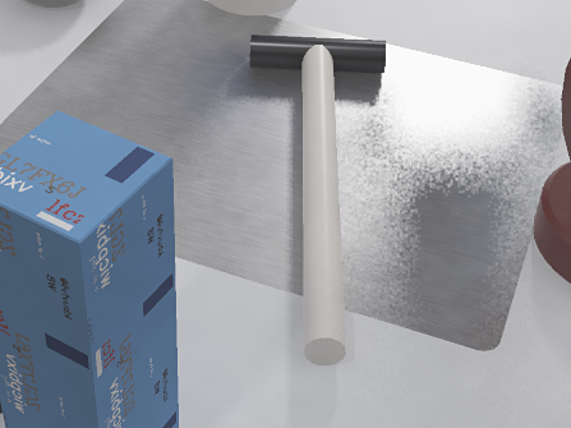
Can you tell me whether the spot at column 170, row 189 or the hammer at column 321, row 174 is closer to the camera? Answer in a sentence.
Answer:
That would be the spot at column 170, row 189.
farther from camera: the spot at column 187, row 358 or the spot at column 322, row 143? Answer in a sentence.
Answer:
The spot at column 322, row 143 is deeper.
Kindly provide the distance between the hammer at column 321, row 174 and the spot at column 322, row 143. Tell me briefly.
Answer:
~0.035 meters
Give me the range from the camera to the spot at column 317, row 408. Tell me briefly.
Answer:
Depth: 0.606 meters.
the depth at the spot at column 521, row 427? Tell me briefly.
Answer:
Estimated at 0.604 meters.
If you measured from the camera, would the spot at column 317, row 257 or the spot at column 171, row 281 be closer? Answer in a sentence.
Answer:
The spot at column 171, row 281 is nearer.
